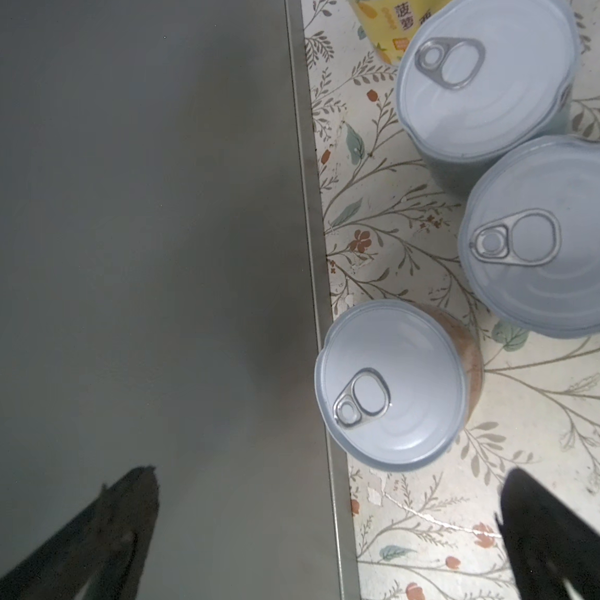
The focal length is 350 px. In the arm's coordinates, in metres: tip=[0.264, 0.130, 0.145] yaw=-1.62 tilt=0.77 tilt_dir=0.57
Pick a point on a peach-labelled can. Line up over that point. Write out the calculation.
Peach-labelled can: pixel (390, 383)
Spot straight below the gripper: (407, 425)
Error right in the picture: about -0.007 m
Error up in the picture: about 0.018 m
Picture right, in the arm's axes = (cos(yaw), sin(yaw)) = (cos(-1.62), sin(-1.62)) = (-0.049, -0.999)
Picture up, in the arm's axes = (-sin(yaw), cos(yaw)) = (0.999, -0.049)
Move = error right * picture right + error up * picture up = -0.007 * (-0.049, -0.999) + 0.018 * (0.999, -0.049) = (0.018, 0.006) m
Goal = tip + move = (0.264, 0.130) + (0.018, 0.006) = (0.282, 0.136) m
Length of the move = sqrt(0.018^2 + 0.006^2) = 0.019 m
Lined up before moving (within 0.02 m)? 0.019 < 0.02, so yes
